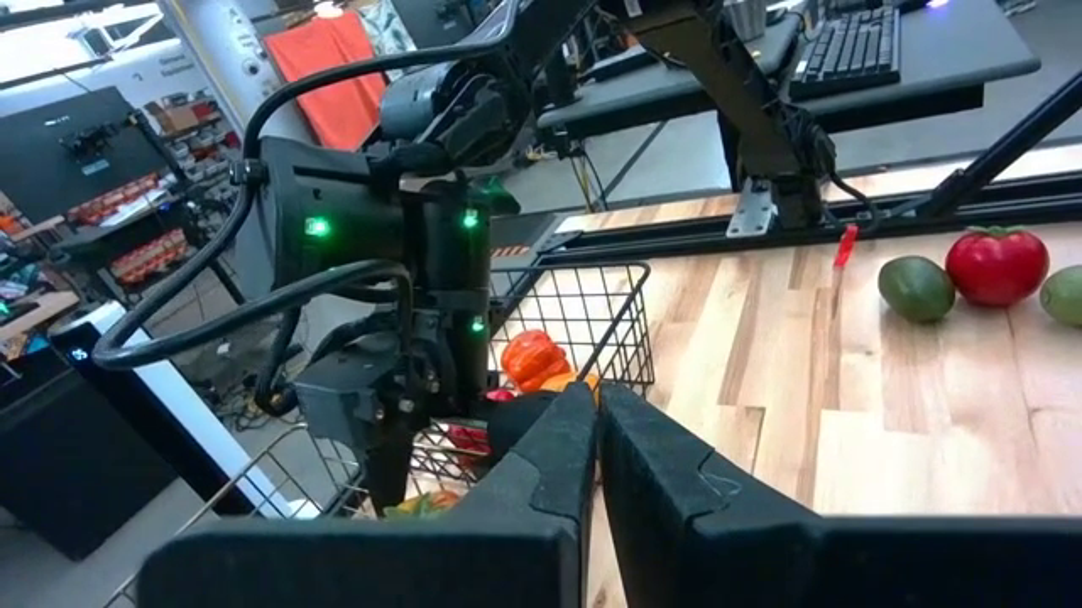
Is the width of the fruit at (915, 281) above 5.3 inches? Write 1 for yes and 0 for no. Answer: 0
